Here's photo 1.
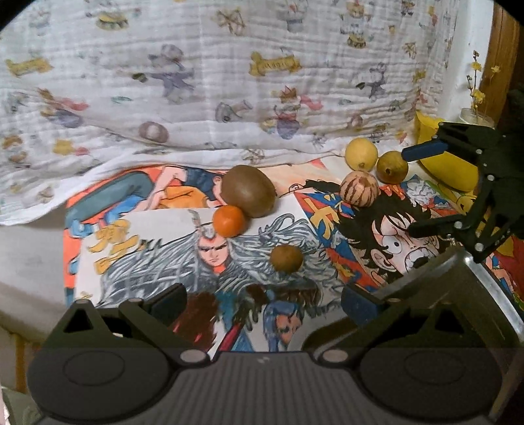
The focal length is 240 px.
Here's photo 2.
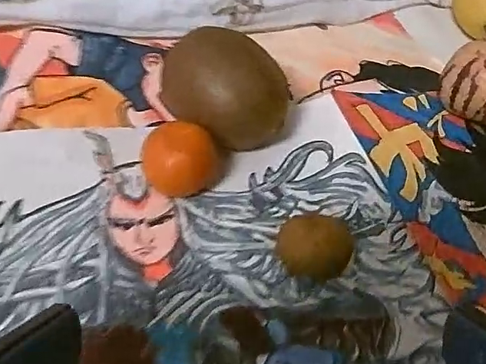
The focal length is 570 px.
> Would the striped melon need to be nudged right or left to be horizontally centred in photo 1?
Left.
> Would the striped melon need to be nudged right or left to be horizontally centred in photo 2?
Left.
